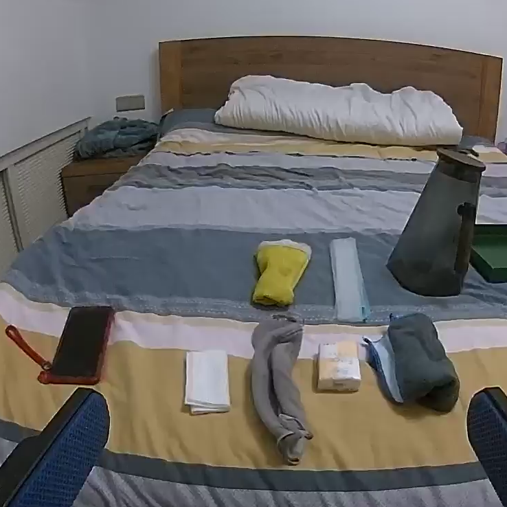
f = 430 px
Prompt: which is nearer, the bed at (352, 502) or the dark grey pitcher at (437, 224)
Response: the bed

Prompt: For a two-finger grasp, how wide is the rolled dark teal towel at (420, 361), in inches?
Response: 3.4 in

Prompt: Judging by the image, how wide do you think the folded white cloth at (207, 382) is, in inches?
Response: 2.0 in

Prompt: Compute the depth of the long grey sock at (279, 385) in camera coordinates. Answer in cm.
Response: 45.5 cm

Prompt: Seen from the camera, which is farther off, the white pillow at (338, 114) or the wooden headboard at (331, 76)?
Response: the wooden headboard

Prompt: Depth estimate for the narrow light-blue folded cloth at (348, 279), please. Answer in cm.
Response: 73.7 cm

